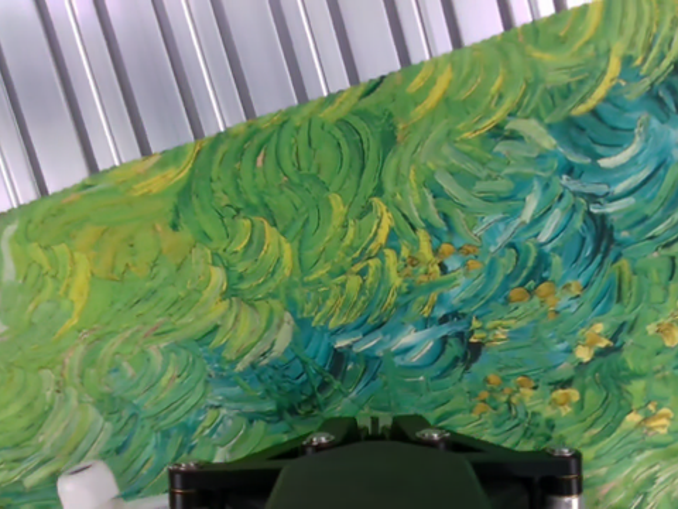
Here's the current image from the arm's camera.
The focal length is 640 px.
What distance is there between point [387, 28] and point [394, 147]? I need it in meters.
Around 0.083 m.
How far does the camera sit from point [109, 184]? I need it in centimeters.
Around 46.3 cm.
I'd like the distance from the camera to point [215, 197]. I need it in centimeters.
Around 46.0 cm.
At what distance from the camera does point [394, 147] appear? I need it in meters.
Around 0.454 m.
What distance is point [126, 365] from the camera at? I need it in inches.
Around 18.6 in.
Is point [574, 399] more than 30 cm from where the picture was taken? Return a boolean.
True
